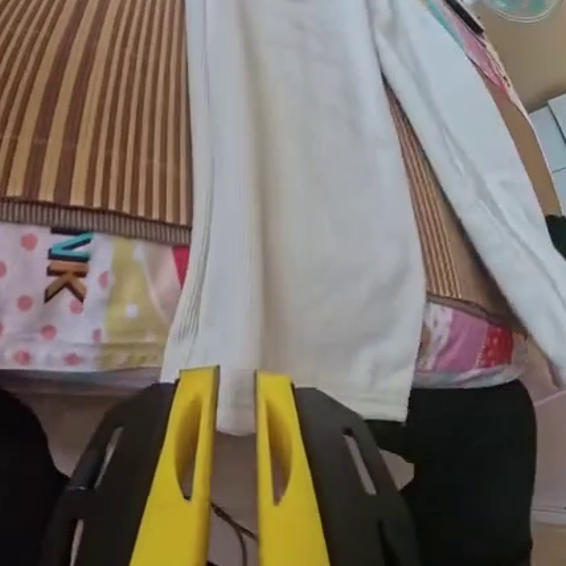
**Question:** Need depth of the spot at pixel x=16, y=130 from the camera.
**Answer:** 8.9 inches

**Question:** What's the camera's distance to the spot at pixel x=240, y=135?
**Answer:** 12.2 inches

**Question:** If I'm looking through this camera, how far away is the spot at pixel x=266, y=61?
**Answer:** 15.1 inches

**Question:** Would you say the spot at pixel x=243, y=61 sits under 6 inches away from the camera? Yes or no?
**Answer:** No

**Question:** Tell me the distance between the camera and the spot at pixel x=373, y=291.
**Answer:** 14.7 inches

**Question:** Compute the depth of the spot at pixel x=565, y=499 in camera coordinates.
**Answer:** 92.7 inches

**Question:** What's the depth to the spot at pixel x=161, y=148?
**Answer:** 11.8 inches

**Question:** The spot at pixel x=161, y=148 and the spot at pixel x=565, y=499: distance?
**Answer:** 149.7 inches

